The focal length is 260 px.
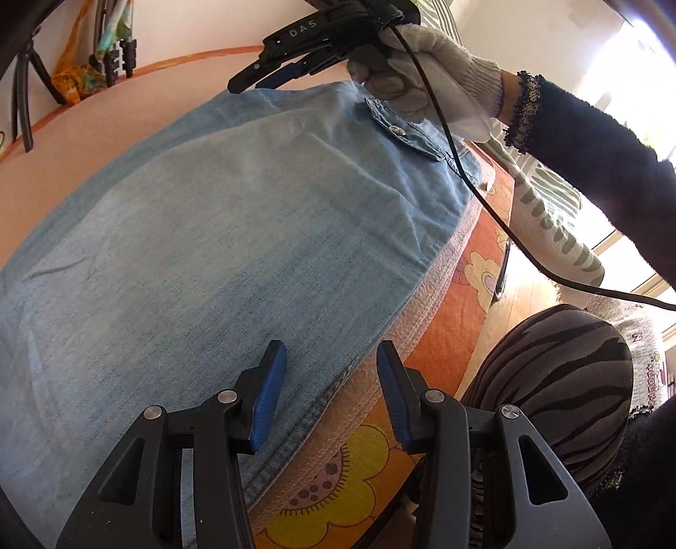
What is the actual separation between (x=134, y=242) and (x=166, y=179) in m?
0.052

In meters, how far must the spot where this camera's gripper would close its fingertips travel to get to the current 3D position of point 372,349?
0.023

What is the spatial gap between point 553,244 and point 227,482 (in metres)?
0.639

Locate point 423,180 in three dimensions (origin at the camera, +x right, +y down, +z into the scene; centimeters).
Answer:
(8.2, -9.1, 21.4)

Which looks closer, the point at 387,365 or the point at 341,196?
the point at 387,365

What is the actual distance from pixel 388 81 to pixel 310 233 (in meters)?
0.144

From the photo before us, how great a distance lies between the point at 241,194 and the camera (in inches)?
6.08

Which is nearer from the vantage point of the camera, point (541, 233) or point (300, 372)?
point (300, 372)

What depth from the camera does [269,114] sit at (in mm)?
196

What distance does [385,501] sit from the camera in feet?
0.326

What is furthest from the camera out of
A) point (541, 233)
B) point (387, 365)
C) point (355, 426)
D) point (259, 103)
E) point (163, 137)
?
point (541, 233)

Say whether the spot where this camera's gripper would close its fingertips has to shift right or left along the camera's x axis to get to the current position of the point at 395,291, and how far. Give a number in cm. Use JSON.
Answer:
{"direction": "right", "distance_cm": 3.8}

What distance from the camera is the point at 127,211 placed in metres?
0.125

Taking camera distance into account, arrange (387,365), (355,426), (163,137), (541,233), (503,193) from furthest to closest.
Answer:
(541,233)
(503,193)
(163,137)
(355,426)
(387,365)

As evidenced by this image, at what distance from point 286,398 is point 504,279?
35.16 inches

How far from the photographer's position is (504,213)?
288mm

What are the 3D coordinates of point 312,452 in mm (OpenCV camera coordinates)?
(-10, 82, 105)

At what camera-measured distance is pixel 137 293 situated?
10.7cm

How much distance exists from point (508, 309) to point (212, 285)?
0.937 meters

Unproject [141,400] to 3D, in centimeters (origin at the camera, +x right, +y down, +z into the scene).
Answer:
(-8.8, 5.6, 8.6)

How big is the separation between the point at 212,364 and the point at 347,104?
10.55 inches

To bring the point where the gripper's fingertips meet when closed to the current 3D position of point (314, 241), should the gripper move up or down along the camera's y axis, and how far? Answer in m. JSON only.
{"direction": "up", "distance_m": 0.058}

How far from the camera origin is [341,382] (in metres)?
0.122

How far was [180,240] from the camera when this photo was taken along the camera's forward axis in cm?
12.8

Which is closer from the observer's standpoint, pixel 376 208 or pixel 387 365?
pixel 387 365

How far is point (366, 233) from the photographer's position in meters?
0.167

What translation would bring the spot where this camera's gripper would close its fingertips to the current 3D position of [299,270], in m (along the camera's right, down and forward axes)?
(-0.018, -0.040, 0.011)
